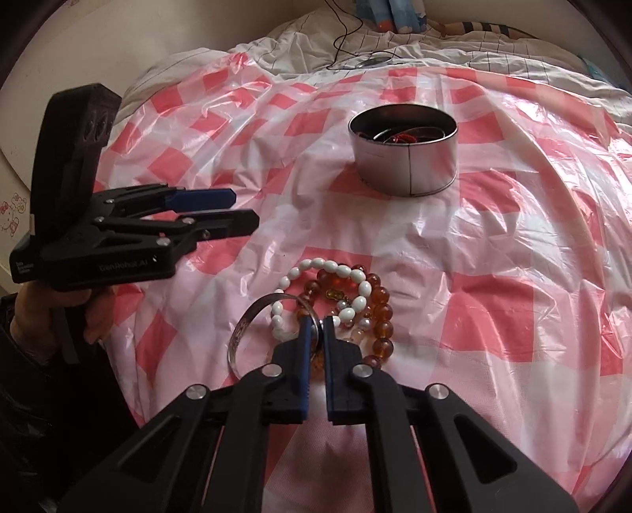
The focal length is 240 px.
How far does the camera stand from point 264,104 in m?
0.388

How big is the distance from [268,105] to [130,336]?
1.401ft

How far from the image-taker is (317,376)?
124 mm

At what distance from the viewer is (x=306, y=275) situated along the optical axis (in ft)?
0.563

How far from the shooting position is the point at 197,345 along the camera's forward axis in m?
0.151

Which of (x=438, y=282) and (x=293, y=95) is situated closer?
(x=438, y=282)

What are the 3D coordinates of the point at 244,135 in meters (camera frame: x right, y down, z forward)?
(-0.117, -0.211, 0.341)

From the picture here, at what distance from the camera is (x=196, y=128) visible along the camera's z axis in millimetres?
329

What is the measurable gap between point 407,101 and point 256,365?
0.374 m

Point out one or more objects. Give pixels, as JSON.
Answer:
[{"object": "bangle", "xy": [249, 317]}]

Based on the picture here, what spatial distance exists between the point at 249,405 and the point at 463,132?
0.307 meters

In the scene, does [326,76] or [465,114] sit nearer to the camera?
[465,114]

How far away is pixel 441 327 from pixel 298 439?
9.8 cm

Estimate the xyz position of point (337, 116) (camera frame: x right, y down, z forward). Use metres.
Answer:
(0.027, -0.193, 0.272)

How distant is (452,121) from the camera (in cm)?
16.0

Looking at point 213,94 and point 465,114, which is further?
point 213,94

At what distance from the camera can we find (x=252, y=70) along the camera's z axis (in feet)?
1.348

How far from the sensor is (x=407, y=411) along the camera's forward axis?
0.206 feet
